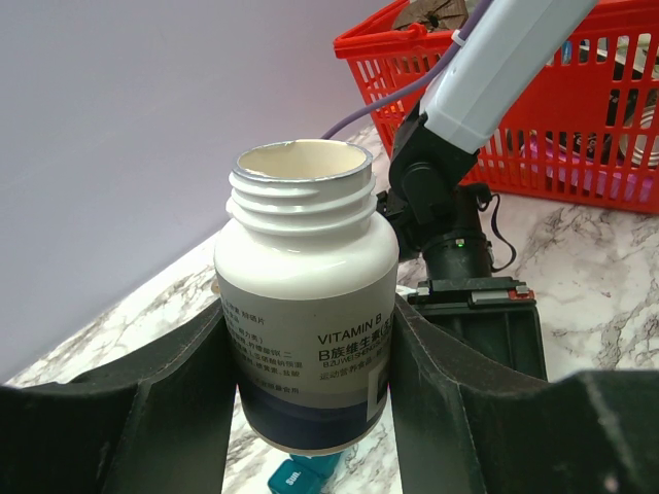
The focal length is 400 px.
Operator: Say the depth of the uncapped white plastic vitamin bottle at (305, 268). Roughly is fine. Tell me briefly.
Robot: Maybe 90 mm.
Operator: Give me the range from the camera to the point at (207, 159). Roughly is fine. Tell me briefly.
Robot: Maybe 721 mm.
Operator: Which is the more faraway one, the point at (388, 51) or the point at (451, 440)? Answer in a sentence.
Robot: My answer is the point at (388, 51).
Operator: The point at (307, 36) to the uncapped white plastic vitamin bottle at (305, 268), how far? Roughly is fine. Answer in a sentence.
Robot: My estimate is 799 mm.
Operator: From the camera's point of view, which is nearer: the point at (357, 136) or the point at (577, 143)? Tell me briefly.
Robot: The point at (577, 143), by the look of it.
